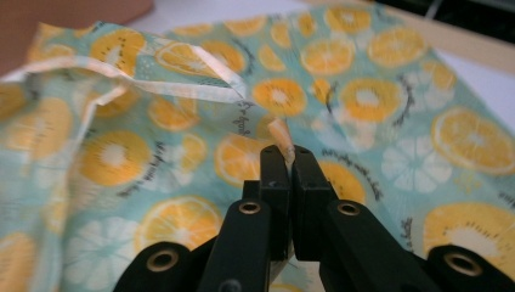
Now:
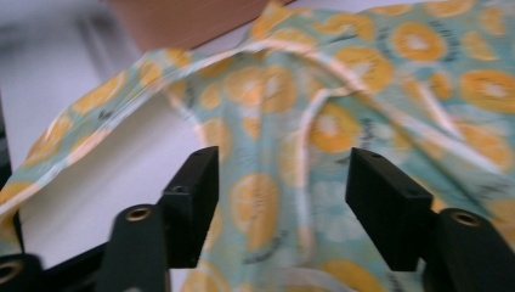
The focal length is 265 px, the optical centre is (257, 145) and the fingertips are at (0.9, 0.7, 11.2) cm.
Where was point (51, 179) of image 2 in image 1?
out of view
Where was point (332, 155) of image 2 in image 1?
[112, 188]
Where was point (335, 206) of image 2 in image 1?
[106, 246]
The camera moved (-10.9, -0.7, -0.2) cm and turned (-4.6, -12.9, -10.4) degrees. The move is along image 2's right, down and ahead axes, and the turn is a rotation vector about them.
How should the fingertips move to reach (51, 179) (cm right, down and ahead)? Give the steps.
Same point in image 1: out of view, so can't triangulate
Depth by eye: about 19.5 cm
Right of the camera = (x - centre x) * depth / focal length = (51 - 257) * 19.5 / 265 = -15.2 cm
Down from the camera = (y - centre y) * depth / focal length = (179 - 145) * 19.5 / 265 = 2.5 cm
Offset = (right, down, depth) - fingertips = (-15.2, 2.5, 19.5) - (0.9, 0.7, 11.2) = (-16.1, 1.8, 8.3) cm
Between the fingers? no
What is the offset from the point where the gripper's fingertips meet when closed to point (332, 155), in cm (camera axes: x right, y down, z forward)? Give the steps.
Same point in image 1: (112, 188)
Lens distortion: small
Corrected for the turn = (112, 188) rotated by (4.6, 12.9, 10.4) degrees = (180, 144)
Disparity in x = 180 - 332 = -152 px
Pixels from centre = 180 - 257 = -77 px
Depth = (focal length * move right - pixels from centre * move ahead) / disparity = (265 * (-10.9) - (-77) * (-0.2)) / (-152) = (-2888.5 - 15.4) / (-152) = -2903.9 / (-152) = 19.1 cm
Right of the camera = (x - centre x) * depth / focal length = (332 - 257) * 19.1 / 265 = 5.4 cm
Down from the camera = (y - centre y) * depth / focal length = (155 - 145) * 19.1 / 265 = 0.7 cm
Offset = (right, down, depth) - fingertips = (5.4, 0.7, 19.1) - (0.9, 0.7, 11.2) = (4.5, 0.0, 7.9) cm
Between the fingers? no
